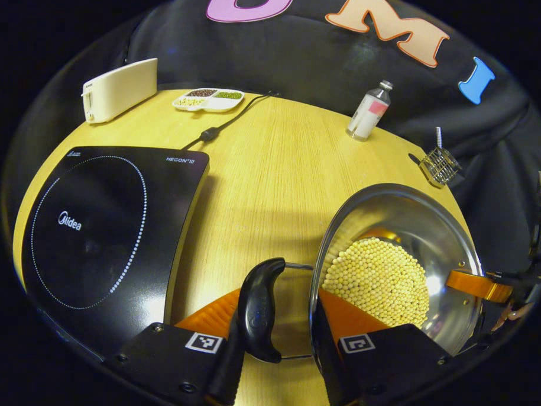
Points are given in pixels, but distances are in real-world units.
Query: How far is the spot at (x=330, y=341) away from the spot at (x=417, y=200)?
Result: around 18.7 centimeters
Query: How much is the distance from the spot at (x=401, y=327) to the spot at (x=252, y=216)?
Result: around 19.4 centimeters
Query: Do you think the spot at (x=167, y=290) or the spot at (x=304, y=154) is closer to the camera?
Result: the spot at (x=167, y=290)
